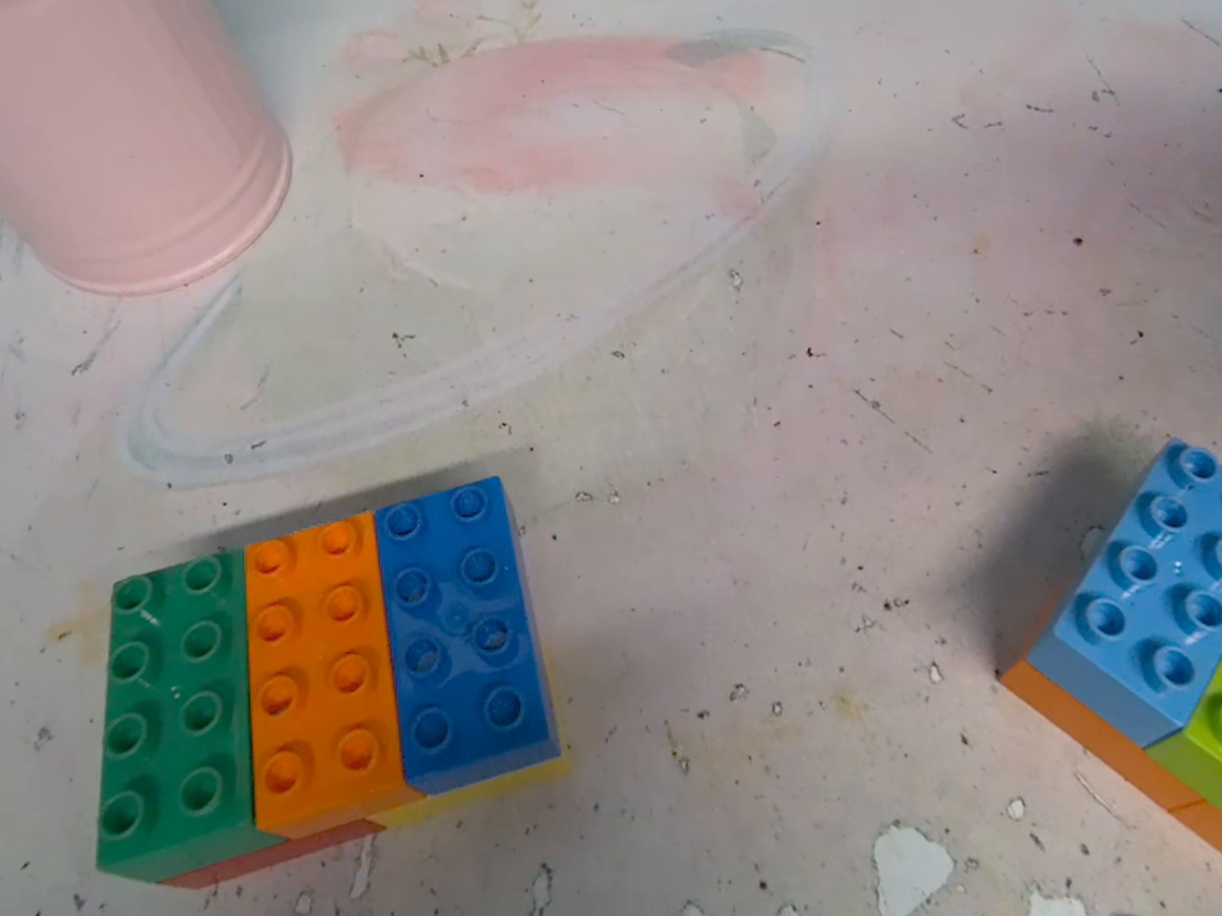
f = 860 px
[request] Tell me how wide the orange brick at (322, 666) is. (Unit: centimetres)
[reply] The orange brick at (322, 666): about 3.0 cm.
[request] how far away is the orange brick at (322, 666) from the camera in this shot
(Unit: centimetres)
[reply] Approximately 19.8 cm.
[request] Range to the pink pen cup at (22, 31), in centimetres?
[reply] 22.3 cm or so.
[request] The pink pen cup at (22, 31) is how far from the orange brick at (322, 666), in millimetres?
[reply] About 174 mm, straight-line.
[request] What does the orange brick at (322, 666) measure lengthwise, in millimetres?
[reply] It measures roughly 65 mm.
